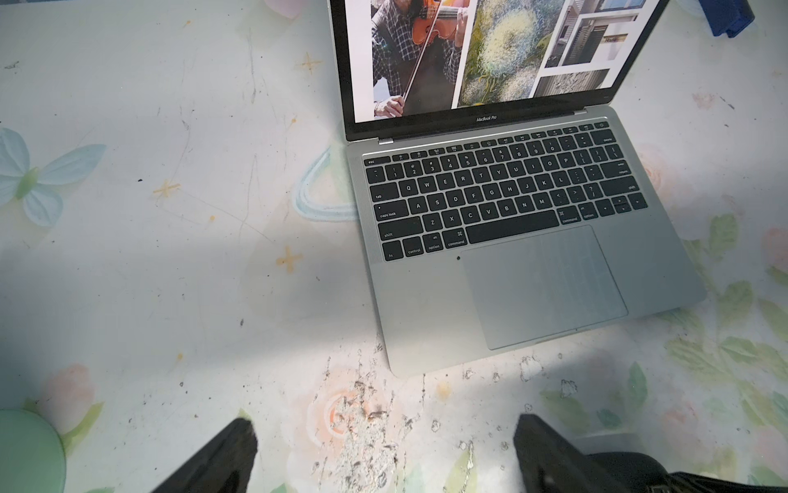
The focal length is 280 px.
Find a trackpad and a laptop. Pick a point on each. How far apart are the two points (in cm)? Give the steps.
Trackpad: pixel (543, 286), depth ≈ 25.5 cm
Laptop: pixel (523, 243), depth ≈ 26.5 cm
Difference in the image plane ≈ 4.0 cm
Depth difference = 26.5 - 25.5 = 1.0 cm
Distance = √(difference in the image plane² + depth difference²) = √(4.0² + 1.0²) = 4.1 cm
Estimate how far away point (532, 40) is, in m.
0.238
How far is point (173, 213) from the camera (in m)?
0.255
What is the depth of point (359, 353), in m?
0.235
